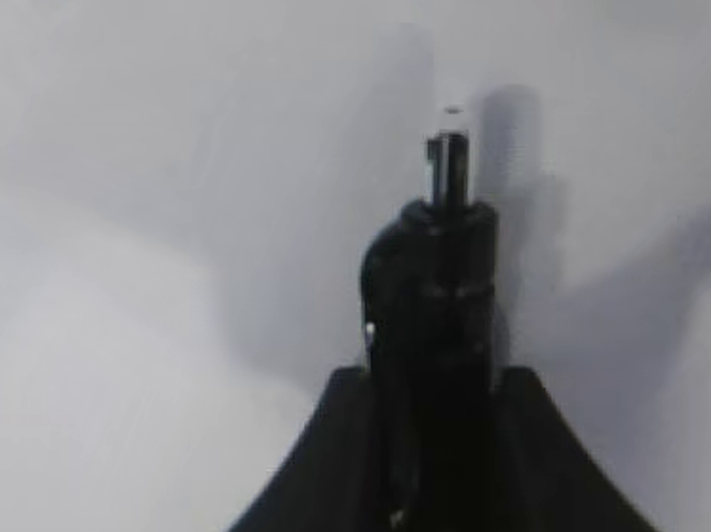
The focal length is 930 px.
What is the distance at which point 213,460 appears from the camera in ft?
0.465

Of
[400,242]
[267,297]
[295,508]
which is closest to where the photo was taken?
[295,508]

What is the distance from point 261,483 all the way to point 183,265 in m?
0.035

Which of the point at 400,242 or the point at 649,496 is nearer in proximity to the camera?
the point at 400,242

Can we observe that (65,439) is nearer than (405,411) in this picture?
No

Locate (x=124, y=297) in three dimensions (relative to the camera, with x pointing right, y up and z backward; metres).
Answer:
(-0.032, -0.004, -0.134)

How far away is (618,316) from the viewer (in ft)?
0.406

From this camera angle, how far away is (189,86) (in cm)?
12.1

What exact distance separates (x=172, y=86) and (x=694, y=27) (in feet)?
0.216

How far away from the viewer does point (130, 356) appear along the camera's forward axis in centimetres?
13.8

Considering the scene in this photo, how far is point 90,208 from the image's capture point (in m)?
0.130

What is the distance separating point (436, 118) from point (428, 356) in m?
0.030

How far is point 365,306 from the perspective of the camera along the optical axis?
0.111m

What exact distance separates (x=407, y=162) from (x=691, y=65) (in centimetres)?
3.7

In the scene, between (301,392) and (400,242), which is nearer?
(400,242)

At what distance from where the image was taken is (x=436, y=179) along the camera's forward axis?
0.349ft

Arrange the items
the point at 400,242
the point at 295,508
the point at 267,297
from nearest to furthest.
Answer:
the point at 295,508, the point at 400,242, the point at 267,297

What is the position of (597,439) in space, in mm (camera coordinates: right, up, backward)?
(34, -24, -131)

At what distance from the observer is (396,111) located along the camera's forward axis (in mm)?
118

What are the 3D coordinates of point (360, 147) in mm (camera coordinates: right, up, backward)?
(1, 15, -120)

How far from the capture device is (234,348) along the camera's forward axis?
13.4 centimetres

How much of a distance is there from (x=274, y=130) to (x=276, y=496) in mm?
52

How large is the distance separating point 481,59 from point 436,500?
5.4 centimetres
